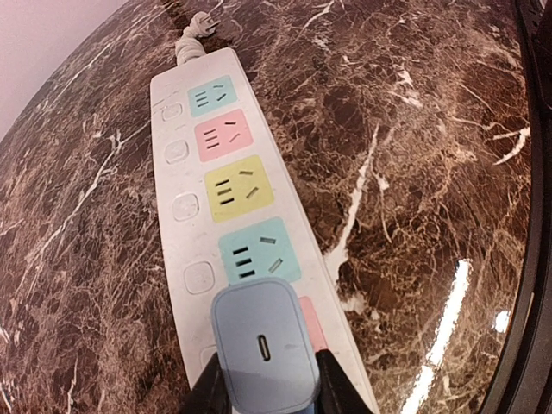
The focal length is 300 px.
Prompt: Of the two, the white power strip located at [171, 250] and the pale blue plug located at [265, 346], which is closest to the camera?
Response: the pale blue plug

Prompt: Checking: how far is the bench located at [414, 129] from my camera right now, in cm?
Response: 18.3cm

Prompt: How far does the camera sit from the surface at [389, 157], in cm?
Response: 17.9cm

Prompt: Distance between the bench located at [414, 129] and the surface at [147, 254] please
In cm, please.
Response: 20.4cm

